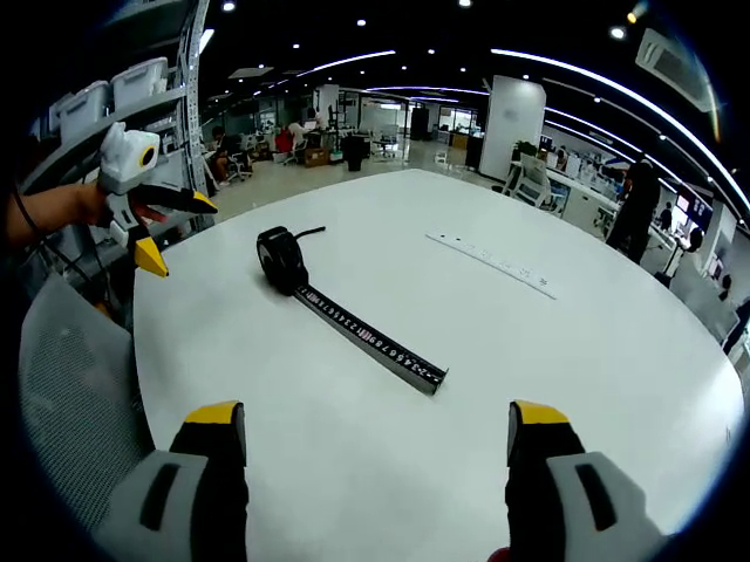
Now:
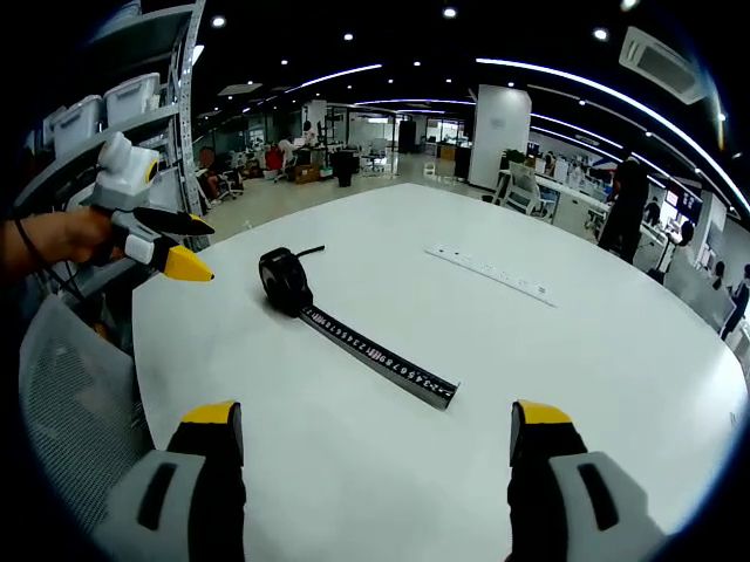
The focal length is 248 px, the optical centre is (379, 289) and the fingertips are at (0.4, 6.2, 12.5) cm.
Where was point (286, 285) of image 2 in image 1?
[281, 263]
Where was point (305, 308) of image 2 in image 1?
[300, 287]
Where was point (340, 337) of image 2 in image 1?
[332, 317]
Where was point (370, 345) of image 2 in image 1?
[361, 326]
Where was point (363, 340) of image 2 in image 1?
[355, 320]
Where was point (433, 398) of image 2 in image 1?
[421, 383]
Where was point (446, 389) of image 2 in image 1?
[434, 374]
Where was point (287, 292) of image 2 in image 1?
[282, 270]
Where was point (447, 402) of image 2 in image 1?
[434, 387]
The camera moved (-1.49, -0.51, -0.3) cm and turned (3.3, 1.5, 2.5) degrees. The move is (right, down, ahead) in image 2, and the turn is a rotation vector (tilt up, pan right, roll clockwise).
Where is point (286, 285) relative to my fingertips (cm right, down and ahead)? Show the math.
In image 1: (281, 263)
Lens distortion: small
Corrected for the turn = (281, 263) rotated by (-3.3, -1.5, -2.5) degrees = (273, 282)
Shift in x = 273 - 286 = -13 px
Pixels from centre = 273 - 379 = -106 px
Depth = (focal length * move right - pixels from centre * move ahead) / shift = (248 * (-1.49) - (-106) * (-0.3)) / (-13) = (-369.52 - 31.8) / (-13) = -401.32 / (-13) = 30.9 cm
Right of the camera: about -12.1 cm
Down from the camera: about -0.6 cm
Offset = (right, down, depth) - fingertips = (-12.1, -0.6, 30.9) - (0.4, 6.2, 12.5) = (-12.5, -6.8, 18.4) cm
Between the fingers? no
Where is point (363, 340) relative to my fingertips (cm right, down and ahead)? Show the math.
In image 1: (355, 320)
Lens distortion: small
Corrected for the turn = (355, 320) rotated by (-3.3, -1.5, -2.5) degrees = (350, 336)
Shift in x = 350 - 363 = -13 px
Pixels from centre = 350 - 379 = -29 px
Depth = (focal length * move right - pixels from centre * move ahead) / shift = (248 * (-1.49) - (-29) * (-0.3)) / (-13) = (-369.52 - 8.7) / (-13) = -378.22 / (-13) = 29.1 cm
Right of the camera = (x - centre x) * depth / focal length = (363 - 379) * 29.1 / 248 = -1.9 cm
Down from the camera = (y - centre y) * depth / focal length = (340 - 289) * 29.1 / 248 = 6.0 cm
Offset = (right, down, depth) - fingertips = (-1.9, 6.0, 29.1) - (0.4, 6.2, 12.5) = (-2.3, -0.2, 16.6) cm
Between the fingers? no
